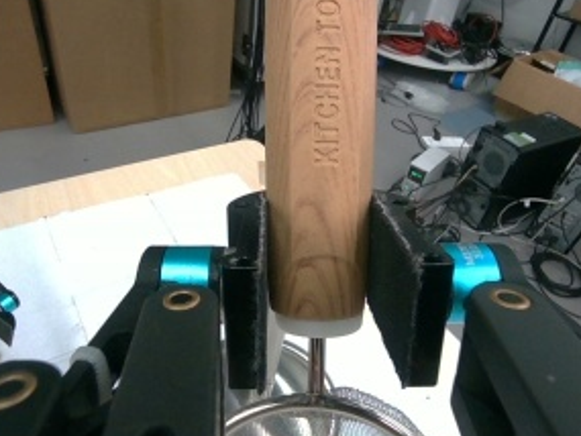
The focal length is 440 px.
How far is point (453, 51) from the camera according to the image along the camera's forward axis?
8.490 feet

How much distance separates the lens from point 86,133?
1842 mm

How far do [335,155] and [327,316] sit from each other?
3.4cm

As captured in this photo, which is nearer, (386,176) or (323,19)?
(323,19)

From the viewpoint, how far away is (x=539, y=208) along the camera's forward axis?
61.51 inches

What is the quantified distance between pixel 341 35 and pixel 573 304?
161.6 centimetres

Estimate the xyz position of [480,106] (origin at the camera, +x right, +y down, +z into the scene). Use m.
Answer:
(1.044, -0.614, 2.483)

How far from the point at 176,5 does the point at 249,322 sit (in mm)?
1948

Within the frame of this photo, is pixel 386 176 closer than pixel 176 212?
No

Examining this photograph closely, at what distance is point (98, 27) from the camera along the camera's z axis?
5.354 ft

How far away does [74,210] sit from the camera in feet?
1.789

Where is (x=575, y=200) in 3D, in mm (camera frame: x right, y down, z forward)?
(919, -56, 1463)

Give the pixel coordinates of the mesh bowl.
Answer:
(329, 430)

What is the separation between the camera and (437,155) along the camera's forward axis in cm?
174.1

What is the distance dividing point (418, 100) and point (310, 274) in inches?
100.05

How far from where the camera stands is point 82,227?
1.728 ft

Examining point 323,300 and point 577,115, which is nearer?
point 323,300

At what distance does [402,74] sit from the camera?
2.711 metres
